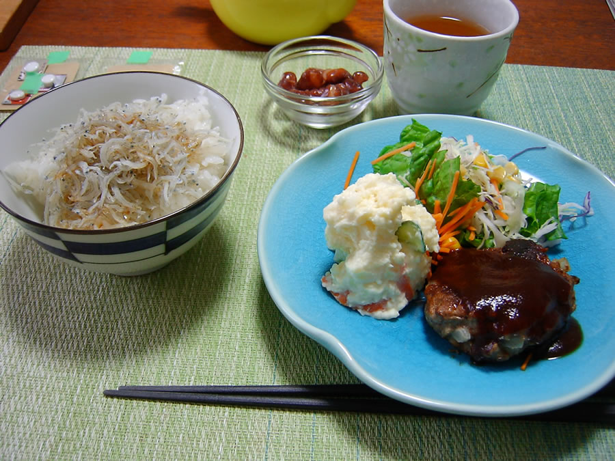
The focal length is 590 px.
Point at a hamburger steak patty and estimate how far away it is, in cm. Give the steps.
Pixel: (499, 299)
Opposite edges: (425, 309), (574, 291)
Span in pixels = sqrt((574 - 425)**2 + (309 - 291)**2) = 150 px
Physical span ~ 6.6 cm
Depth = focal length * physical span / span in pixels = 590 * 6.6 / 150 = 26.0 cm
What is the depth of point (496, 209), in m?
0.31
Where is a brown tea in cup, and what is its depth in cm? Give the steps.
Pixel: (447, 25)
Opposite edges: (404, 19), (489, 32)
Span in pixels = sqrt((489 - 404)**2 + (32 - 19)**2) = 86 px
Physical span ~ 5.4 cm
Depth = focal length * physical span / span in pixels = 590 * 5.4 / 86 = 37.0 cm
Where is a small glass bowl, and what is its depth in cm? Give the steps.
Pixel: (322, 60)
Opposite edges: (262, 74), (380, 80)
Span in pixels = sqrt((380 - 262)**2 + (80 - 74)**2) = 118 px
Physical span ~ 8.2 cm
Depth = focal length * physical span / span in pixels = 590 * 8.2 / 118 = 41.0 cm
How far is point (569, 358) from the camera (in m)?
0.25
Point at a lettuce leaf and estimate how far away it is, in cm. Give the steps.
Pixel: (417, 156)
Opposite edges: (380, 173), (435, 130)
Span in pixels = sqrt((435 - 380)**2 + (173 - 130)**2) = 70 px
Physical span ~ 3.8 cm
Depth = focal length * physical span / span in pixels = 590 * 3.8 / 70 = 32.0 cm
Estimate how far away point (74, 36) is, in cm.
45.9
